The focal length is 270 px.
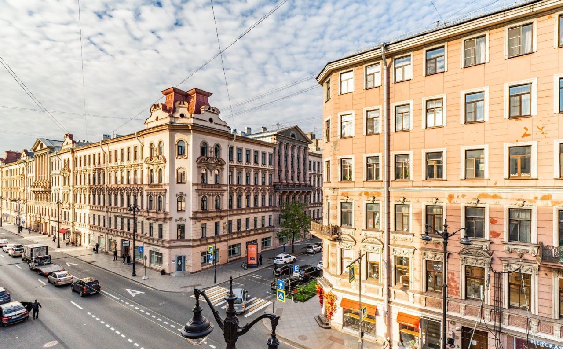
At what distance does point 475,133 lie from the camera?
14797 millimetres

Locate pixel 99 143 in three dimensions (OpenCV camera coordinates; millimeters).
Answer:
(-27797, -4694, 41125)

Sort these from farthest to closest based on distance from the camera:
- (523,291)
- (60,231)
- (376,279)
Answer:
(60,231) → (376,279) → (523,291)

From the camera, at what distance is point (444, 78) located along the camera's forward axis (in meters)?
15.8

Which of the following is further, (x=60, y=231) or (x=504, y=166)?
(x=60, y=231)

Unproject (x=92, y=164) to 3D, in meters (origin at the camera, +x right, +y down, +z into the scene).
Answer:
(-30.69, -1.64, 43.81)

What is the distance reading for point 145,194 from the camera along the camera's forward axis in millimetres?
33875

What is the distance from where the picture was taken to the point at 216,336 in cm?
1811

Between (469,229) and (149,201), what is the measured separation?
3260 cm

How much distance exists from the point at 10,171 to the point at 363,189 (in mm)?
99767

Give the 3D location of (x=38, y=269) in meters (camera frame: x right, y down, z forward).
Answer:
(-27.65, 10.83, 30.75)

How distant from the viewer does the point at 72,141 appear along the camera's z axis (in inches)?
1897

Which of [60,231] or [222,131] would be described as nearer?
[222,131]

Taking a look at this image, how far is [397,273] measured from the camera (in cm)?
1692

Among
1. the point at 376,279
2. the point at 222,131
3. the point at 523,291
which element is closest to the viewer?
the point at 523,291

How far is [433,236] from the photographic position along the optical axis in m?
15.7

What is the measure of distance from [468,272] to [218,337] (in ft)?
51.7

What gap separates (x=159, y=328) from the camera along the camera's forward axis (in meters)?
18.8

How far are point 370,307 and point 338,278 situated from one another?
8.35 ft

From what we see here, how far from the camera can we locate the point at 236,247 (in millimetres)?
37688

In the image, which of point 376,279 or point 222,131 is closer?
point 376,279

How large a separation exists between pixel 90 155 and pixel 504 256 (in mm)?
52827

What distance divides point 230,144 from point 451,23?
89.2 ft
